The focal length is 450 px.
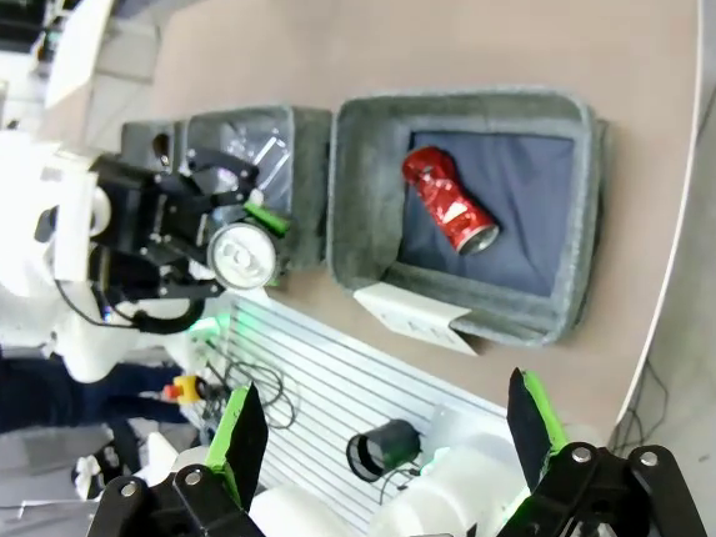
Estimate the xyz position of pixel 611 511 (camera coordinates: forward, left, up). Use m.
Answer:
(0.090, -0.063, -0.060)

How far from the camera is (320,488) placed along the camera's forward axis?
889mm

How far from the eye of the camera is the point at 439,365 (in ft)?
1.77

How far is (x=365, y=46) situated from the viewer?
60.6cm

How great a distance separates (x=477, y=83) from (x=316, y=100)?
27.3cm

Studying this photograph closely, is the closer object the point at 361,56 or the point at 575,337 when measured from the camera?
the point at 575,337

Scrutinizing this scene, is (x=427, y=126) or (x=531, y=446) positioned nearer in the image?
(x=531, y=446)

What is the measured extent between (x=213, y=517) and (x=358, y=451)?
658 mm

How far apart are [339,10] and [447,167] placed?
0.35 metres

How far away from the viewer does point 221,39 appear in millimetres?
866

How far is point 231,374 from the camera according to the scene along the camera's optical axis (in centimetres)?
107.7

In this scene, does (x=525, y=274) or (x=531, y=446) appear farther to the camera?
(x=525, y=274)

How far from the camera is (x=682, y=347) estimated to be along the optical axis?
1034 millimetres

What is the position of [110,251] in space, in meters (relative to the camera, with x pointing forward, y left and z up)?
(0.351, 0.211, 0.016)

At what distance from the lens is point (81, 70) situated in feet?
5.76

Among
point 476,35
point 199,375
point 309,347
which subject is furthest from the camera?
point 199,375

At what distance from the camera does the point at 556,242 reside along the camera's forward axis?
17.23 inches

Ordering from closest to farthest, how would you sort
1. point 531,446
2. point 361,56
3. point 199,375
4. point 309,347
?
1. point 531,446
2. point 361,56
3. point 309,347
4. point 199,375

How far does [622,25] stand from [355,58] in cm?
37.5

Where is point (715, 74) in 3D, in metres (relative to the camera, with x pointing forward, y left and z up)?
(0.902, -0.984, 0.554)

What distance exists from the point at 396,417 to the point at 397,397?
1.45 inches

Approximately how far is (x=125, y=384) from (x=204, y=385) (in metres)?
0.94

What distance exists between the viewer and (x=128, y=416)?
1842 millimetres
